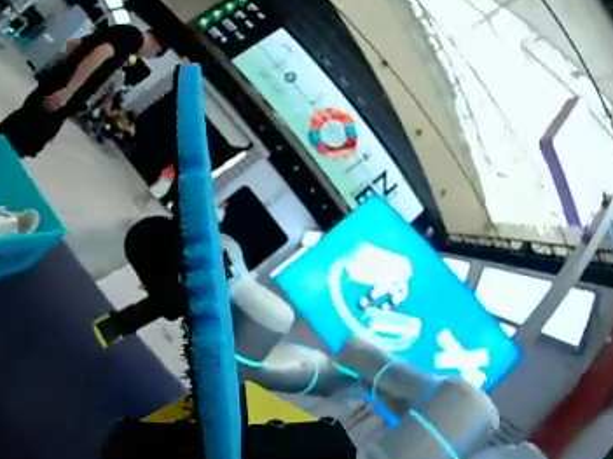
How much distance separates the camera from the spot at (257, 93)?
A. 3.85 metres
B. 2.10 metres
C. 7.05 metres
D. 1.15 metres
C
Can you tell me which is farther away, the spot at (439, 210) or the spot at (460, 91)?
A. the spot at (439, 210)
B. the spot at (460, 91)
A
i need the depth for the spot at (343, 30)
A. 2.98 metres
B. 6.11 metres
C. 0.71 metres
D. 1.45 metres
B
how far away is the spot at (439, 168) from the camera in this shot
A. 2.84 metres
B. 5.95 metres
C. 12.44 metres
B
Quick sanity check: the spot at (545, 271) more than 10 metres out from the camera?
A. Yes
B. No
B
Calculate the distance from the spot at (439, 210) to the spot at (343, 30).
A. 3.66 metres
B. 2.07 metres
A
